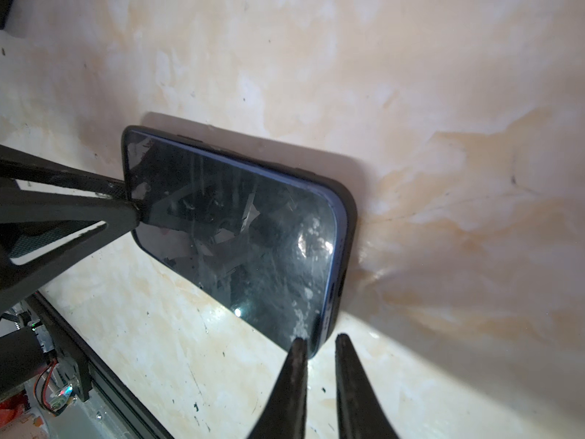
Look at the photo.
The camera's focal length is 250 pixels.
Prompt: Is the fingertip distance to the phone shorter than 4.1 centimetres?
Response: No

